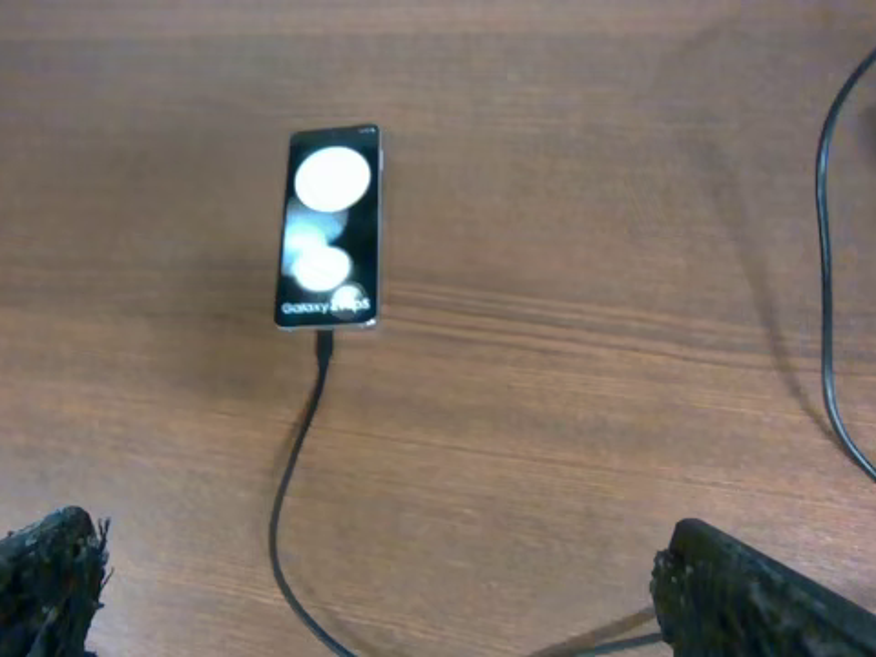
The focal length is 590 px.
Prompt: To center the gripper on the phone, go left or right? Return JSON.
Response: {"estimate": "left"}

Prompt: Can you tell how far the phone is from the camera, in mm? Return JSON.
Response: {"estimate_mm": 423}

